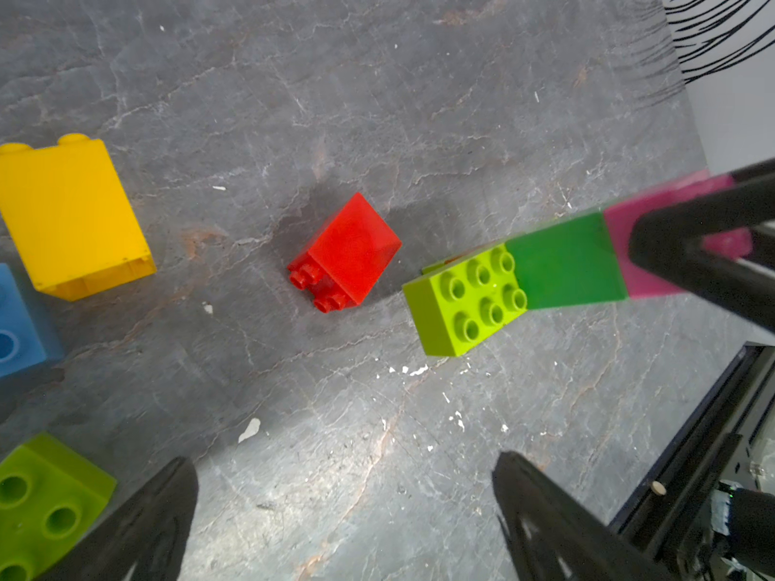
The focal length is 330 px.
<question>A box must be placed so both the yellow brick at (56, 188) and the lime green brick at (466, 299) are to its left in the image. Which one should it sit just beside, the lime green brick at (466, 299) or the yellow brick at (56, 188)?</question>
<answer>The lime green brick.</answer>
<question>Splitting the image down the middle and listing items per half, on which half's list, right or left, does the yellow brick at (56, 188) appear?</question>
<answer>Left.</answer>
